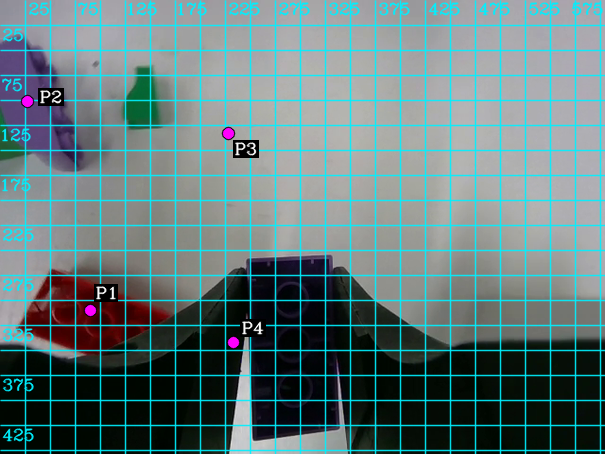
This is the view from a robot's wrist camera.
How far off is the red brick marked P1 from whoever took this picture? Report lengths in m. 0.184
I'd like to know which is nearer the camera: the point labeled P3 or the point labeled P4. point labeled P4
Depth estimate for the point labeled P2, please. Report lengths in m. 0.179
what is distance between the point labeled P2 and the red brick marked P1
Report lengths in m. 0.106
